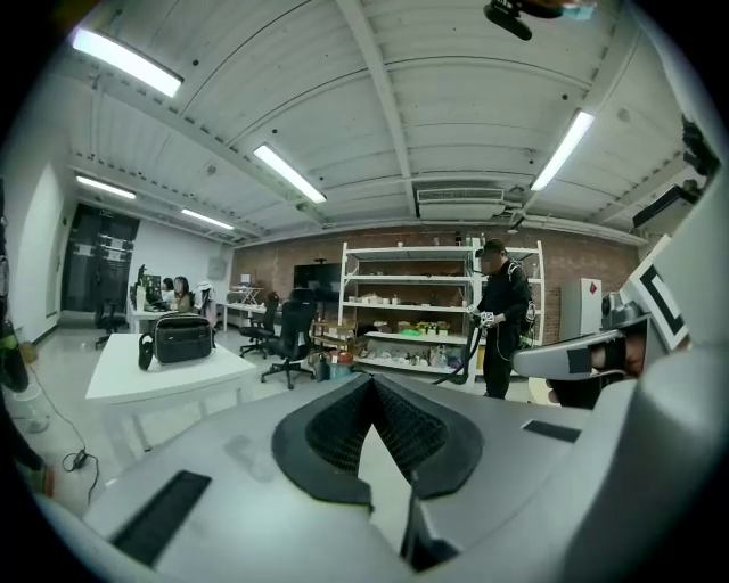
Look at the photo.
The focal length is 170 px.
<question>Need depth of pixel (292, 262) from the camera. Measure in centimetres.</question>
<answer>The camera is 388.4 centimetres from pixel (292, 262).</answer>
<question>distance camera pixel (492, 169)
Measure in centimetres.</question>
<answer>170.0 centimetres.</answer>
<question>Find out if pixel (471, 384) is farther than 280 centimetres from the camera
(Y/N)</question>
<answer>N</answer>
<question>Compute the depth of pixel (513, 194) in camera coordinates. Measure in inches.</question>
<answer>Roughly 78.9 inches from the viewpoint.</answer>
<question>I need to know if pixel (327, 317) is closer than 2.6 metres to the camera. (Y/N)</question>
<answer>N</answer>
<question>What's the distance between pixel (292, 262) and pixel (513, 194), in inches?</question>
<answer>It comes to 180.1 inches.</answer>
